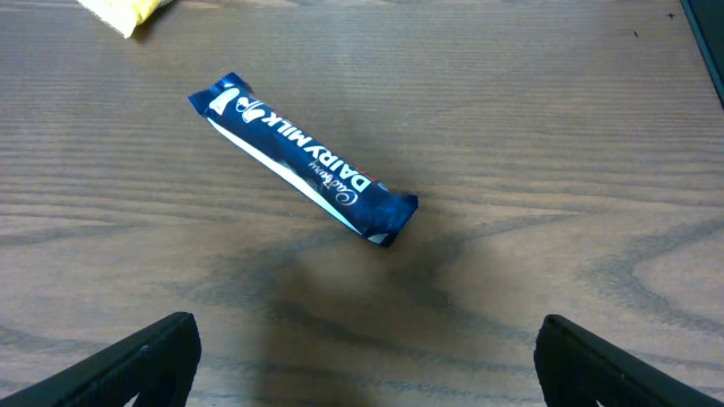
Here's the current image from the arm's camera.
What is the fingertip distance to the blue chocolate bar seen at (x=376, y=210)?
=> I estimate 0.100 m.
